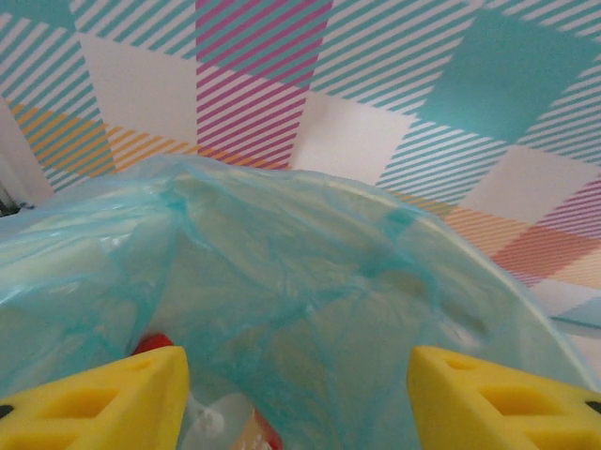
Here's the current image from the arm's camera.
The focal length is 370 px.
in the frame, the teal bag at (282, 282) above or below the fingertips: above
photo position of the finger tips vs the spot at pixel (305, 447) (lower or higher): higher
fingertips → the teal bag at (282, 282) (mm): 133
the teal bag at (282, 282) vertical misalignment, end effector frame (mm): down by 58
